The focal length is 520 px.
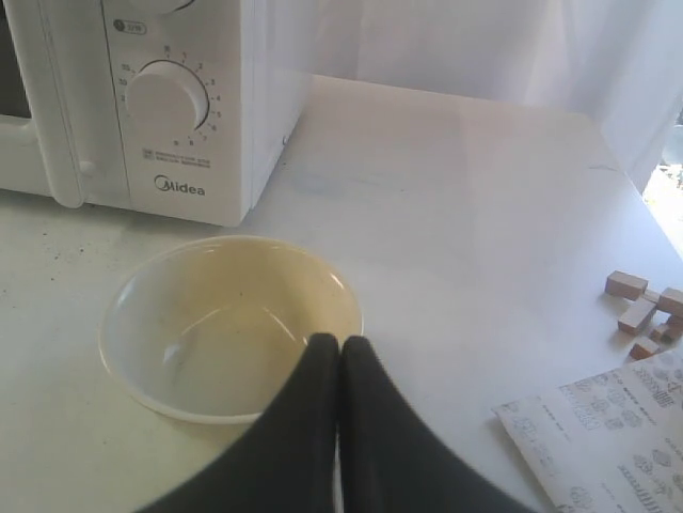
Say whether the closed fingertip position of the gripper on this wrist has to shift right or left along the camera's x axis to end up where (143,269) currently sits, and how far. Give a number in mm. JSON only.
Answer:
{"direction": "left", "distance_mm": 106}

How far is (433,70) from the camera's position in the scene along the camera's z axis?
770 millimetres

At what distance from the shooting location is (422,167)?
1.766 ft

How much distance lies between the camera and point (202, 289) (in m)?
0.318

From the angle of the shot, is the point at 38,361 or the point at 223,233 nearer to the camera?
the point at 38,361

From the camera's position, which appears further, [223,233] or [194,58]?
[223,233]

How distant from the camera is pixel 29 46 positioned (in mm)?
312

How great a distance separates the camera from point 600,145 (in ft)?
2.039

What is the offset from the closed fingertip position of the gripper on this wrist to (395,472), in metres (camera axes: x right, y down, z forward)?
(0.008, -0.002, -0.053)

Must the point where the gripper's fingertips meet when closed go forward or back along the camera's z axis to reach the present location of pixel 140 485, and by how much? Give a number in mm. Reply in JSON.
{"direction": "forward", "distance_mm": 135}

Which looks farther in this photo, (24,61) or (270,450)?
(24,61)

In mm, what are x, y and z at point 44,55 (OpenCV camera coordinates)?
(-176, -107, 316)

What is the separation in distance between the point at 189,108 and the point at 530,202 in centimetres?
33.4

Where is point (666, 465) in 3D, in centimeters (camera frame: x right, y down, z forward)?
(17.8, 12.5, 28.9)

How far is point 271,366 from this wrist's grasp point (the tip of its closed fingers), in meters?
0.200

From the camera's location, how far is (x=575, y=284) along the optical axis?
414 millimetres

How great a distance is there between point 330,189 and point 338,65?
1.202 feet

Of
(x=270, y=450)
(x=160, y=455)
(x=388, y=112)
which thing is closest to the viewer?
(x=270, y=450)

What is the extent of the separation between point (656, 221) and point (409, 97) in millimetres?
322

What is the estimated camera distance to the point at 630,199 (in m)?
0.530

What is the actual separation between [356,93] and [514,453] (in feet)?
1.616

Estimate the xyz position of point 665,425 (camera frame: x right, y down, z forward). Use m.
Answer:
(0.190, 0.111, 0.310)

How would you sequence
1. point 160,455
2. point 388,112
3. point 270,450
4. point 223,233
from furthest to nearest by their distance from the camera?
point 388,112
point 223,233
point 160,455
point 270,450

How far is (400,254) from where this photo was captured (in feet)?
1.378

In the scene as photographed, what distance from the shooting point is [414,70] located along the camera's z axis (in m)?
0.775

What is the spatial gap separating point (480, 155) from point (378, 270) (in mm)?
240

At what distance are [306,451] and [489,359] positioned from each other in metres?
0.294
